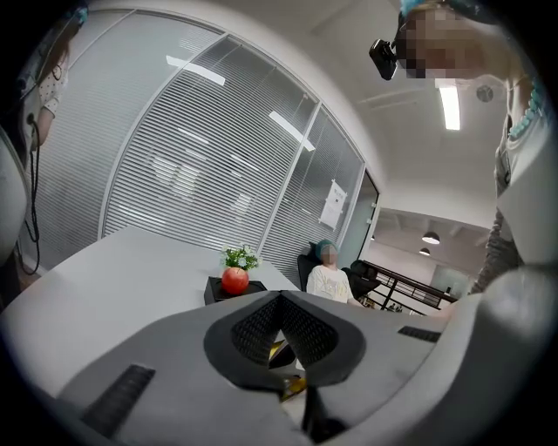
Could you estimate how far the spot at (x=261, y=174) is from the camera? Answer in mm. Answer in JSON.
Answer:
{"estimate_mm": 945}
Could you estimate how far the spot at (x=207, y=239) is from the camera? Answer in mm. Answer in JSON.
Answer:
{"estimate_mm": 825}
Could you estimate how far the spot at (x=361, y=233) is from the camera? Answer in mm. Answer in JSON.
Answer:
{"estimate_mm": 2085}
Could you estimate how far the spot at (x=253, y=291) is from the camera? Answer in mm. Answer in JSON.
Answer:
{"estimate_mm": 420}
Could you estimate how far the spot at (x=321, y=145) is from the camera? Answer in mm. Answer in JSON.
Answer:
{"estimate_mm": 1196}
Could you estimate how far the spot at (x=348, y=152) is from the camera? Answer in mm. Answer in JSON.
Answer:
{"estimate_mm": 1451}
